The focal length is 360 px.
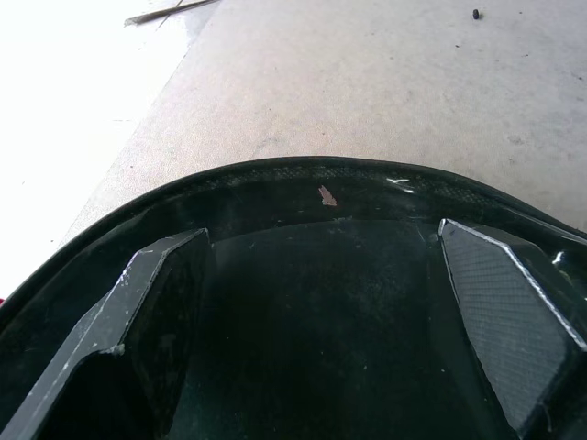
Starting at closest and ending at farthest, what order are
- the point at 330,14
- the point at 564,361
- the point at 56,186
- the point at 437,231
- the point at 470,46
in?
the point at 564,361 < the point at 437,231 < the point at 56,186 < the point at 470,46 < the point at 330,14

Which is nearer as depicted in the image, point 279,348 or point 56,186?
point 279,348

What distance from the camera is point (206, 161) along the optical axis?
0.437 ft

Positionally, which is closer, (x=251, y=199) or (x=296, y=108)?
(x=251, y=199)

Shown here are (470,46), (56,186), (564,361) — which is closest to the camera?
(564,361)

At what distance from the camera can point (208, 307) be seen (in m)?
0.099

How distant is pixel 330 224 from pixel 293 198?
0.54 inches

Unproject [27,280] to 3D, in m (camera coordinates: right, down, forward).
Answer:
(-0.068, 0.015, 0.092)

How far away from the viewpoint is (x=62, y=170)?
138mm

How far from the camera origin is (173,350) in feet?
0.232

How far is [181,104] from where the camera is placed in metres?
0.157

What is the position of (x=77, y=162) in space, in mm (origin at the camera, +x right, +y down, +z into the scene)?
(-84, -24, 140)

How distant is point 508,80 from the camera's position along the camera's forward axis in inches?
5.61

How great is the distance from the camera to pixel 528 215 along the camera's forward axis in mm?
90

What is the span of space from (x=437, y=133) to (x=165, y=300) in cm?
10.7

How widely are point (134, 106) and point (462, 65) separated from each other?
0.143 metres

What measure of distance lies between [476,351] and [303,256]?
0.049 m

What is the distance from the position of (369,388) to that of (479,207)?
5.5cm

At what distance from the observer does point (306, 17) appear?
195 mm

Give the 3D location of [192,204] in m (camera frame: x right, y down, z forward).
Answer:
(-0.030, -0.005, 0.108)

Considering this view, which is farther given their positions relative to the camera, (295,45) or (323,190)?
(295,45)

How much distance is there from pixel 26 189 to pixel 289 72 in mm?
115

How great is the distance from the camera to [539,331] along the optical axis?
6.0cm
